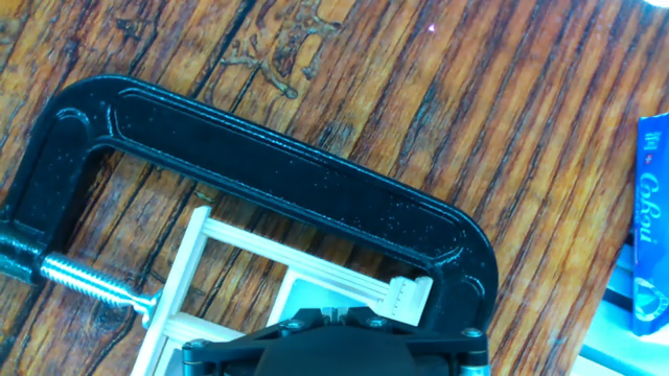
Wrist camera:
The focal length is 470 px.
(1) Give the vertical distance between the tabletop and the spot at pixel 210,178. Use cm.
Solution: 1.8 centimetres
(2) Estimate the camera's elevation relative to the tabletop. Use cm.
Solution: 30.5 centimetres
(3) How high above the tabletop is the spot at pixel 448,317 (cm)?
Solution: 1.6 centimetres
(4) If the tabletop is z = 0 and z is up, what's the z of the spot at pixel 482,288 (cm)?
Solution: 1.7 centimetres
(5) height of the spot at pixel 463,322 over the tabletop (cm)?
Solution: 1.6 centimetres
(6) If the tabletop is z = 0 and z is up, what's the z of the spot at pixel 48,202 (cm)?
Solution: 1.6 centimetres
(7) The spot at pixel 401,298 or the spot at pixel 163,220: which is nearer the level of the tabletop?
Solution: the spot at pixel 163,220
